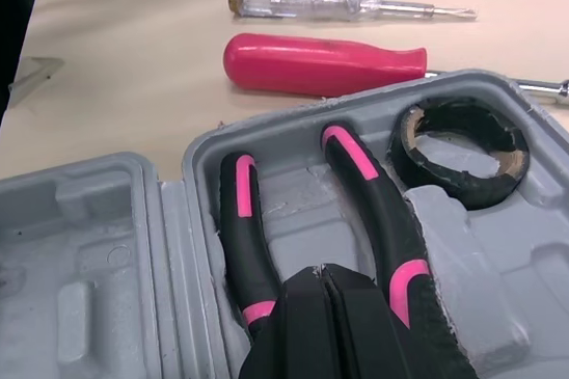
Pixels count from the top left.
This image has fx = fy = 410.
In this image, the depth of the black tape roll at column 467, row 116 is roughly 5.8 inches.
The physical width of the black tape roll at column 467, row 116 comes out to 1.8 inches.
